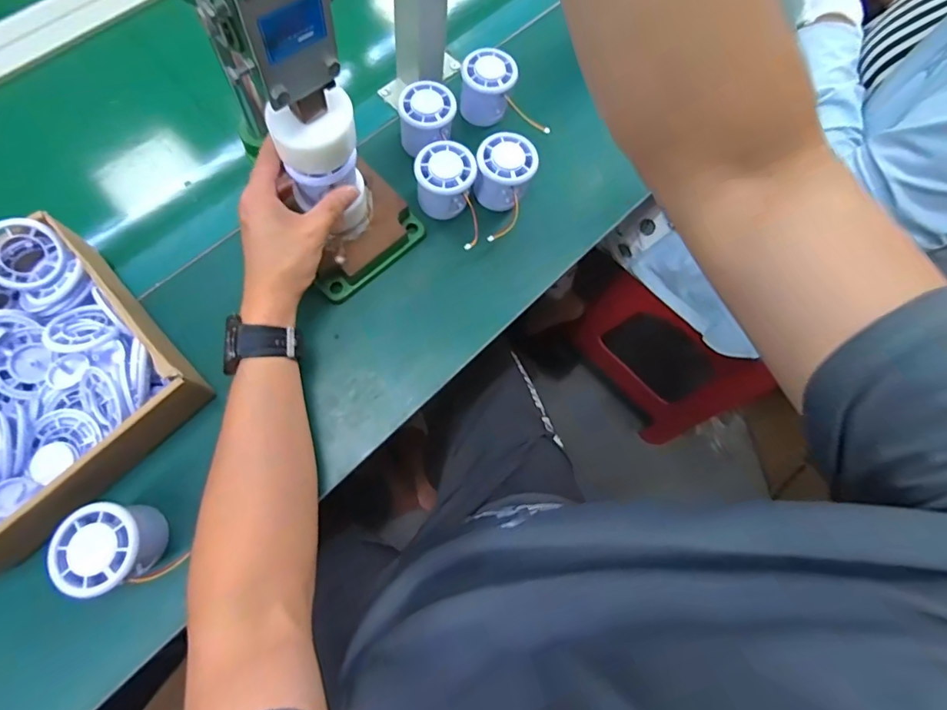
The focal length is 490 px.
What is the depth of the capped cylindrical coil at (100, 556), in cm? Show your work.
Endpoints: (47, 547), (167, 547)
Actual span ≈ 8.9 cm
Apparent span = 167 − 47 = 120 px
Distance = focal length × actual span ÷ apparent span = 490 × 8.9 ÷ 120 = 36.3 cm
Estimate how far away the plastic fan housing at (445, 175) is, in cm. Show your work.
Endpoints: (444, 140), (444, 220)
Actual span ≈ 7.9 cm
Apparent span = 220 − 140 = 80 px
Distance = focal length × actual span ÷ apparent span = 490 × 7.9 ÷ 80 = 48.4 cm
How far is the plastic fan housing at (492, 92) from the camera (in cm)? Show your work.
Endpoints: (488, 47), (488, 127)
Actual span ≈ 8.6 cm
Apparent span = 127 − 47 = 80 px
Distance = focal length × actual span ÷ apparent span = 490 × 8.6 ÷ 80 = 52.7 cm
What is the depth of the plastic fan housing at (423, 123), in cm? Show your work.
Endpoints: (415, 81), (414, 157)
Actual span ≈ 7.9 cm
Apparent span = √((415 − 414)² + (157 − 81)²) = 76 px
Distance = focal length × actual span ÷ apparent span = 490 × 7.9 ÷ 76 = 50.9 cm
